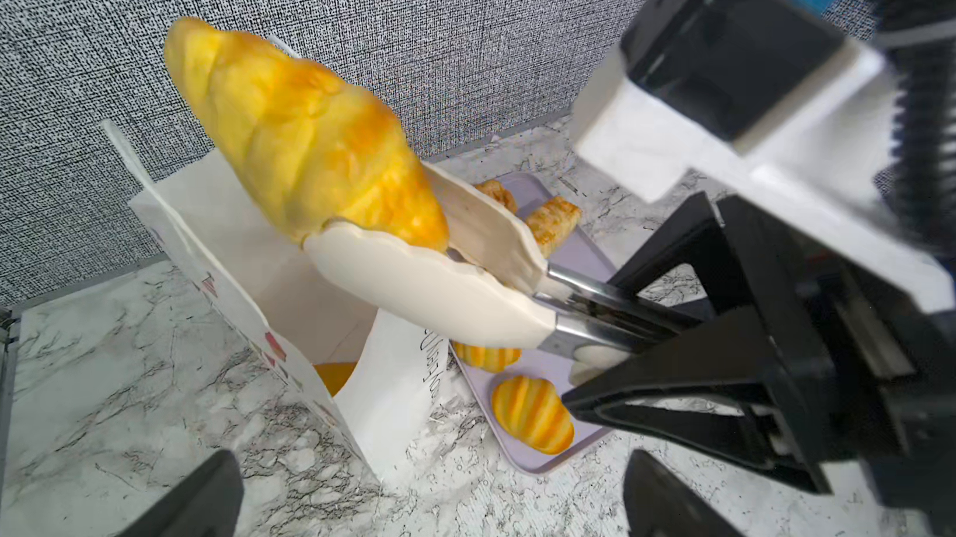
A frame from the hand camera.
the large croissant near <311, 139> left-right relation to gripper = left
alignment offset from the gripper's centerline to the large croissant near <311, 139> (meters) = left by 0.036 and up by 0.061
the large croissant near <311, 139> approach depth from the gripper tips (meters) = 0.066
